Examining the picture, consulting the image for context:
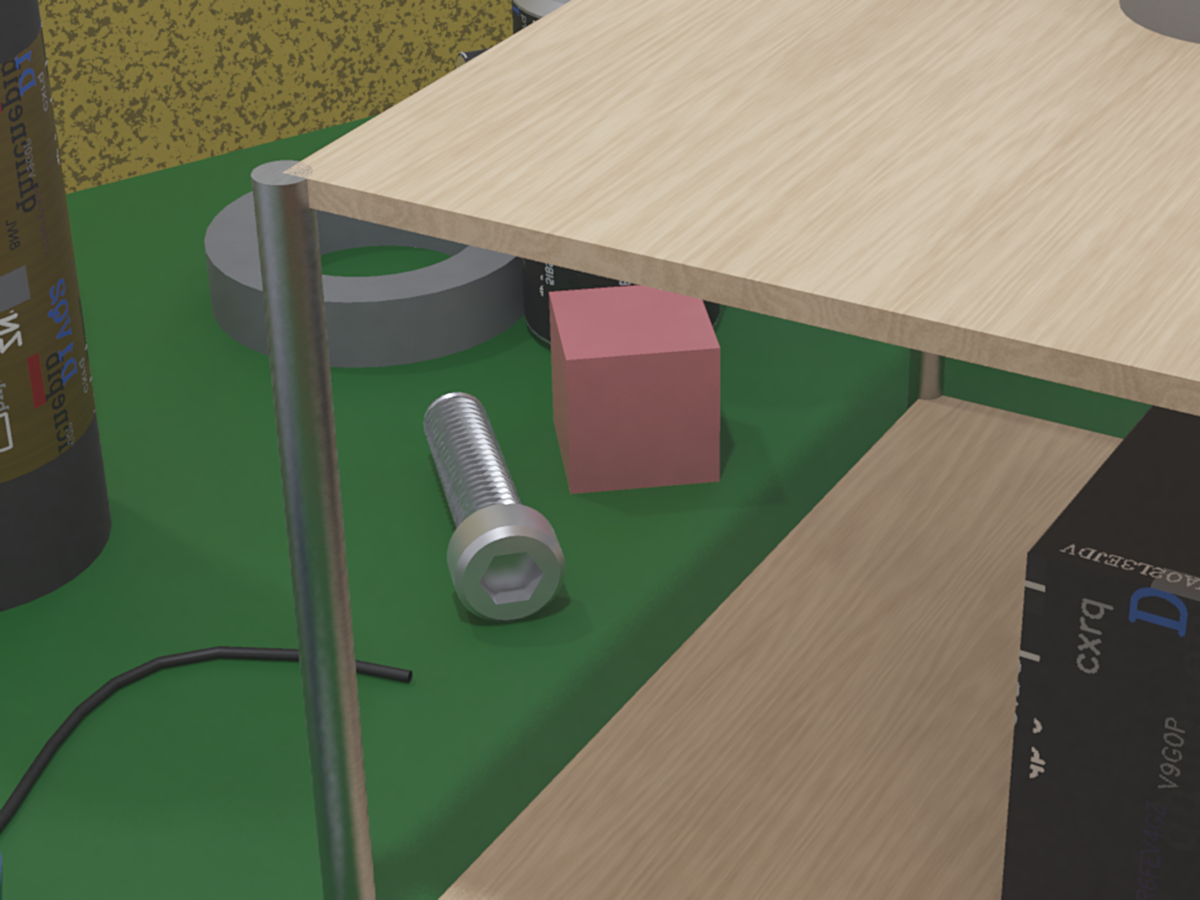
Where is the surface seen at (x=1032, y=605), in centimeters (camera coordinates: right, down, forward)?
(9.2, 3.3, 52.4)

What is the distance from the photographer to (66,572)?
2.306 feet

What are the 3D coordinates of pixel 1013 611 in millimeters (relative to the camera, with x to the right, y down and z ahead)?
(112, 44, 671)

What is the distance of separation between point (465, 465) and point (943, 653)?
149 millimetres

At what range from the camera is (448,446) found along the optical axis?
72.3cm

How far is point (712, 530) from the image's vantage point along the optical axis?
0.72 meters

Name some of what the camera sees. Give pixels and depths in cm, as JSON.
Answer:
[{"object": "cube", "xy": [634, 388], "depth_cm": 72.7}]

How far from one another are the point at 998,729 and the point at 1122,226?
229 mm

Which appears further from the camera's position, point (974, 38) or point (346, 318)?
point (346, 318)

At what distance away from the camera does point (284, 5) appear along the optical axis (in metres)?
1.31

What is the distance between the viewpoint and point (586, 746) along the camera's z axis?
2.042 feet

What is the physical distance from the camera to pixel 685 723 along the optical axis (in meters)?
0.63

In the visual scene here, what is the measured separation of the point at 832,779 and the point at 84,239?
41.9cm

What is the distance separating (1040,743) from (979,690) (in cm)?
10.0

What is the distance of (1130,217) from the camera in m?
0.43

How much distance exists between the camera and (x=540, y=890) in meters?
0.57

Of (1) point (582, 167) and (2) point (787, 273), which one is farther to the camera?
(1) point (582, 167)
